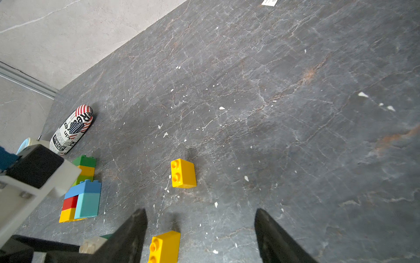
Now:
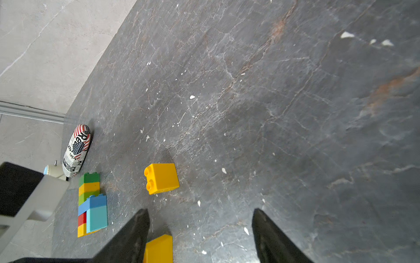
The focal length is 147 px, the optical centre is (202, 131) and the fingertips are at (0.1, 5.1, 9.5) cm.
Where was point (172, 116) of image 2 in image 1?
[197, 120]
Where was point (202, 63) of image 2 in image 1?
[236, 82]
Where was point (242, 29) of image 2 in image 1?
[277, 66]
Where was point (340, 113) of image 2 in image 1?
[353, 150]
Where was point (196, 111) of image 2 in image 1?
[224, 121]
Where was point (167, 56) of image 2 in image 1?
[200, 67]
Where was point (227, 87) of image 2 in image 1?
[258, 108]
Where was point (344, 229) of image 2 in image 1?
[350, 241]
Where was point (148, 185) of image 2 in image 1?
[173, 178]
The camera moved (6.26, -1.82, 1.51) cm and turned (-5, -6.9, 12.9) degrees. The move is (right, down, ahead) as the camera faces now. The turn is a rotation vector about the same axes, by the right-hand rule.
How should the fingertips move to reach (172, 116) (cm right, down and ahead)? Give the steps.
In image 1: (197, 120)
Lens distortion: small
With the camera's turn undone = (197, 120) rotated by (5, 6.9, -12.9) degrees = (211, 106)
Parallax in x = 211 - 172 = 39 px
Pixels from centre = 211 - 202 = 9 px
Depth = (focal length * move right - pixels from centre * move ahead) / parallax = (147 * 6.26 - 9 * 1.51) / 39 = (920.22 - 13.59) / 39 = 906.63 / 39 = 23.2 cm
Right of the camera ~ -4.8 cm
Down from the camera ~ -2.2 cm
Offset = (right, down, depth) - fingertips = (-4.8, -2.2, 23.2) - (0.1, 5.1, 9.5) = (-4.9, -7.3, 13.7) cm
Between the fingers? no
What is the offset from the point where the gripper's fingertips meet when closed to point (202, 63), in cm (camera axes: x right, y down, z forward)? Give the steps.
In image 1: (236, 82)
Lens distortion: small
With the camera's turn undone = (236, 82) rotated by (5, 6.9, -12.9) degrees = (242, 57)
Parallax in x = 242 - 202 = 40 px
Pixels from centre = 242 - 202 = 40 px
Depth = (focal length * move right - pixels from centre * move ahead) / parallax = (147 * 6.26 - 40 * 1.51) / 40 = (920.22 - 60.4) / 40 = 859.82 / 40 = 21.5 cm
Right of the camera ~ 0.1 cm
Down from the camera ~ -9.4 cm
Offset = (right, down, depth) - fingertips = (0.1, -9.4, 21.5) - (0.1, 5.1, 9.5) = (0.0, -14.5, 12.0) cm
Between the fingers? no
